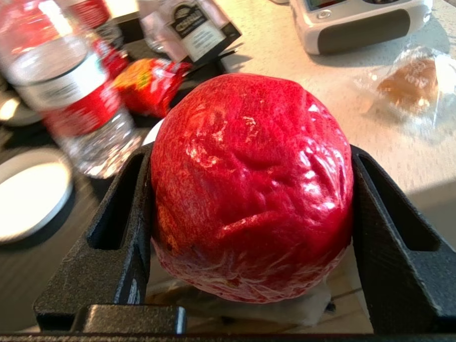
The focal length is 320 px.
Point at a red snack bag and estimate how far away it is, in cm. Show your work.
Location: (147, 85)
Edges: (133, 111), (159, 58)
Size in pixels = sqrt((159 - 133)**2 + (111 - 58)**2) = 59 px
True size ~ 6.8 cm
Distance = focal length * true size / size in pixels = 320 * 6.8 / 59 = 36.9 cm
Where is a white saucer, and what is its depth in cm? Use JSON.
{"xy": [14, 195], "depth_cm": 34.4}
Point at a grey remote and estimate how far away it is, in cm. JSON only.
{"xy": [351, 13], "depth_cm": 37.4}
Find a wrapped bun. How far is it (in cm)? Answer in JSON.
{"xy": [411, 85], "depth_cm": 32.4}
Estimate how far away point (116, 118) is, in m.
0.308
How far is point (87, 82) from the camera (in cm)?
26.7
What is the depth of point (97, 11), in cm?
40.6
